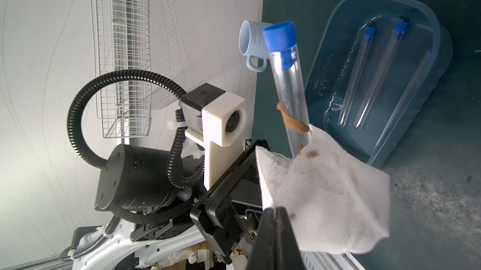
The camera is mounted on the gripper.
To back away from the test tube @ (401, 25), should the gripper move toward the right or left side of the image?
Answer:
Left
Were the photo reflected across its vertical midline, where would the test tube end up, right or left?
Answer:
Left
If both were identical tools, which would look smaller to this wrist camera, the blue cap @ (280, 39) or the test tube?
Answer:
The test tube
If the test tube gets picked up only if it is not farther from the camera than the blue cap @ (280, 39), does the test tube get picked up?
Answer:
No
